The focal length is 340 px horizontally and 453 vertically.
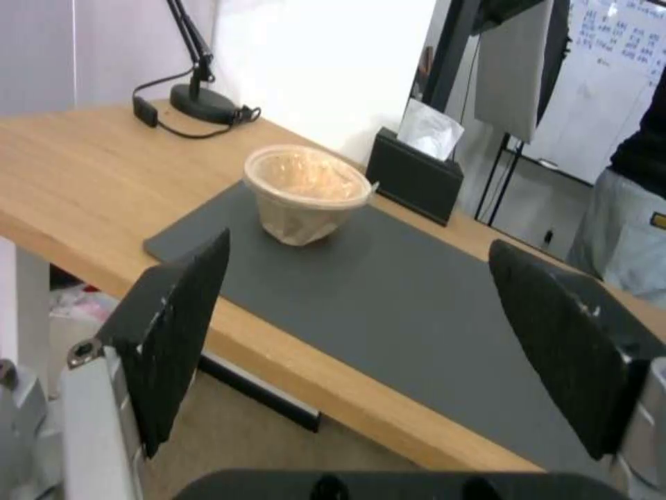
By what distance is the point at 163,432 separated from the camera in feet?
0.29

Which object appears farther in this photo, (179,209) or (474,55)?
(474,55)

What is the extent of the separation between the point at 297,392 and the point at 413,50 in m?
0.72

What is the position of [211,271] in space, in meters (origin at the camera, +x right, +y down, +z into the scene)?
(-0.042, 0.005, 0.115)

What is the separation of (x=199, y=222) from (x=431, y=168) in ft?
1.59

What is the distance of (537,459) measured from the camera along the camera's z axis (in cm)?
31.4

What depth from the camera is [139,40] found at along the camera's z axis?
916 millimetres

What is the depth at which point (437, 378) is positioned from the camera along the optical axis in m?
0.35

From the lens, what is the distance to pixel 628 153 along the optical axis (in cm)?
108.9

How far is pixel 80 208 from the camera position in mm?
369

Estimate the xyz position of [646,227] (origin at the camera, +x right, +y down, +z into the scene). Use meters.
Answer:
(0.946, -0.056, 1.004)

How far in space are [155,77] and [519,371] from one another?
101.5 cm

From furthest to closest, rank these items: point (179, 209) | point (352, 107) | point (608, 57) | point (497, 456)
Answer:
point (608, 57), point (352, 107), point (179, 209), point (497, 456)

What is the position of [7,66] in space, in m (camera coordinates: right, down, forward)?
(-0.784, -0.335, 0.801)

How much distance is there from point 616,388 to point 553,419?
0.36 metres

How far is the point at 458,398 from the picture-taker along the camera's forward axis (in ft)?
1.12

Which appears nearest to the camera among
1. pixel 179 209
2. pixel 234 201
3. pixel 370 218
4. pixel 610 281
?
pixel 179 209

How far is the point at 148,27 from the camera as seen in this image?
35.44 inches

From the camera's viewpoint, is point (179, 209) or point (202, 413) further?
point (202, 413)

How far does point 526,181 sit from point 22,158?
304.8 cm

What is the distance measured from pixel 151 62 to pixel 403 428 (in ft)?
3.25

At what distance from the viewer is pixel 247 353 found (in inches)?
12.09

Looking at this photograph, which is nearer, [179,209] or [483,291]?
[179,209]
